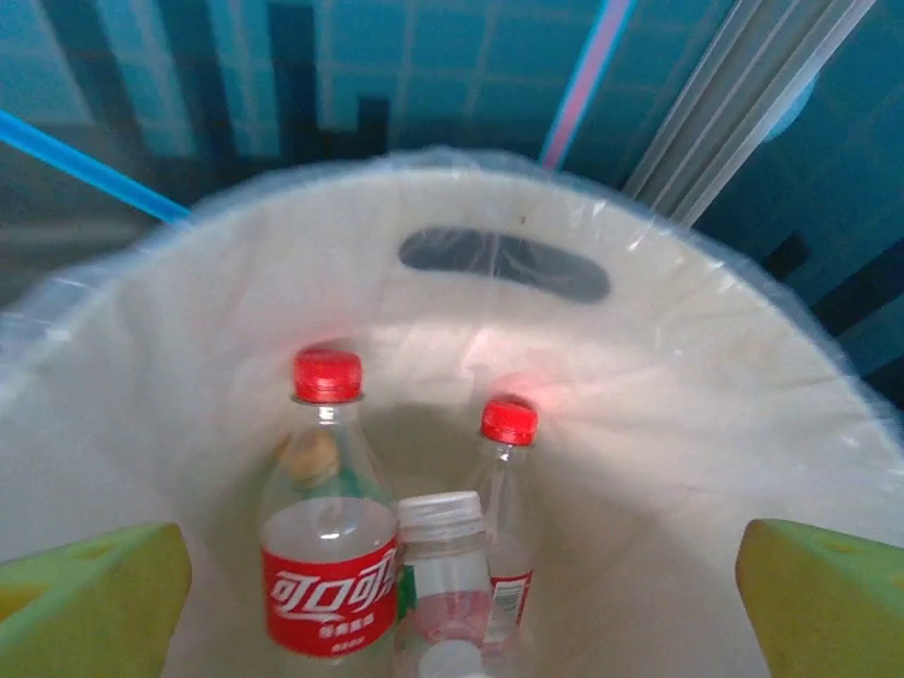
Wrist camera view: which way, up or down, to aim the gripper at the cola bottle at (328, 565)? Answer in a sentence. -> Per the wrist feed, pointing the jaws at the cola bottle at (328, 565) needs a move down.
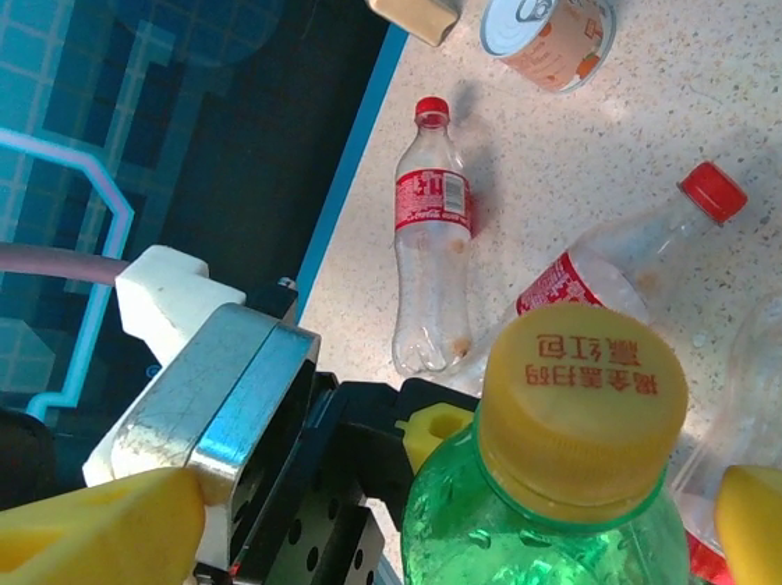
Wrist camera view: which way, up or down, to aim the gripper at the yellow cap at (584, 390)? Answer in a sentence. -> Per the wrist feed, pointing the jaws at the yellow cap at (584, 390) needs a move up.
